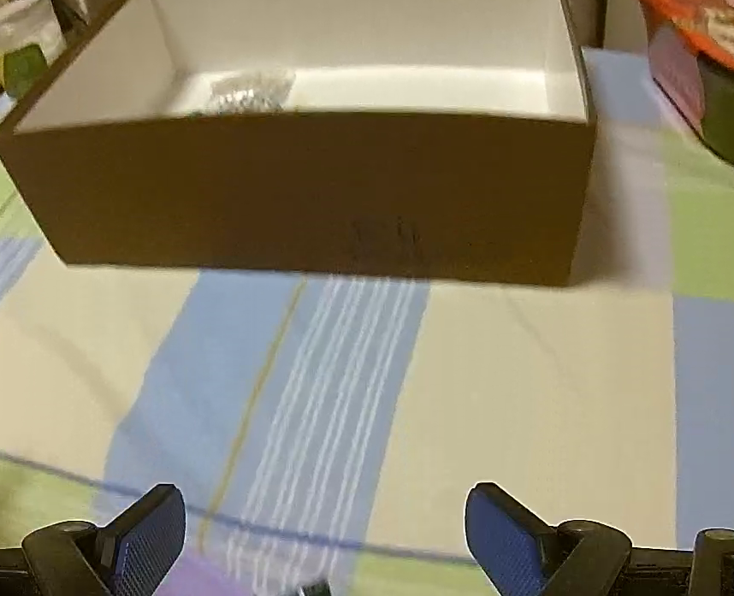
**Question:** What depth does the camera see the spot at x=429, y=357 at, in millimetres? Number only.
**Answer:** 337

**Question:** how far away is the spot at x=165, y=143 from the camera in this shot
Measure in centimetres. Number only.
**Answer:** 31.5

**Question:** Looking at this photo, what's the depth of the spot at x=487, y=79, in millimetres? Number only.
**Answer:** 499

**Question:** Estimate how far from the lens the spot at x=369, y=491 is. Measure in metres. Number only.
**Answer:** 0.291

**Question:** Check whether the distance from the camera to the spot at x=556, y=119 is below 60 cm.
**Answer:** yep

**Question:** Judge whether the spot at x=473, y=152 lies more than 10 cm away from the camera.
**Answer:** yep

